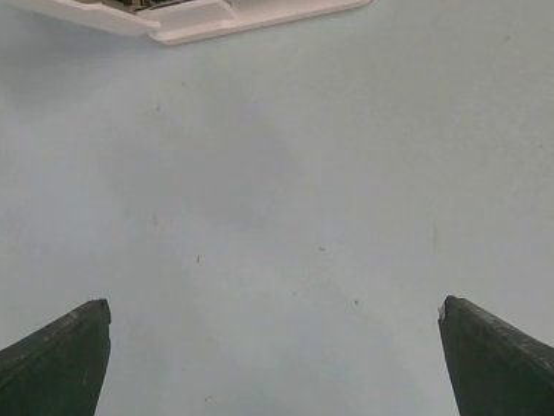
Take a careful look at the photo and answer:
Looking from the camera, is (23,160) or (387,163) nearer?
(387,163)

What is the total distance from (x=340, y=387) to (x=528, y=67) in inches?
5.75

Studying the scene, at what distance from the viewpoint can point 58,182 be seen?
274 mm

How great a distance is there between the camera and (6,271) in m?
0.281

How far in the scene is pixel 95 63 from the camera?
27.0 cm

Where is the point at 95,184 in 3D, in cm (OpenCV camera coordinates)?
(-8.6, -1.1, 26.8)

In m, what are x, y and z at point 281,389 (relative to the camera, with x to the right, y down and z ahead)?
(0.002, 0.076, 0.239)

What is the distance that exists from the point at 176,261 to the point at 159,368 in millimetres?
49

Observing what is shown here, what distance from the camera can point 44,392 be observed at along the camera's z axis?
0.354 ft

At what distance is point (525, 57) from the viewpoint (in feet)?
0.709

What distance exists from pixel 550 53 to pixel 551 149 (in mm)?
37

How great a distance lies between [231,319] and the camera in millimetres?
247

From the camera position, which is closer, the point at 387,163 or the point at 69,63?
the point at 387,163

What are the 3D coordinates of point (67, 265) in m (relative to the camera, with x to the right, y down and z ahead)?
(-0.100, 0.027, 0.271)

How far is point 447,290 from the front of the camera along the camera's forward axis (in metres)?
0.222

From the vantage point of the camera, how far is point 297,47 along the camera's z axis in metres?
0.242

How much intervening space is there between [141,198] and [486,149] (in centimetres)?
15.0

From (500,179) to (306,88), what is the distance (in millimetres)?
87

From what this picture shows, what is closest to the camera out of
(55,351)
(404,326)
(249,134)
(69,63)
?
(55,351)

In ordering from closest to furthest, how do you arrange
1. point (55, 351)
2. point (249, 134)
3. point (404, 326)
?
point (55, 351)
point (404, 326)
point (249, 134)

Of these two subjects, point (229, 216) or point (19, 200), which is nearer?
point (229, 216)

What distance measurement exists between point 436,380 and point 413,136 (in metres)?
0.097

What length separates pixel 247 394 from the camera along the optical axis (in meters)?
0.243
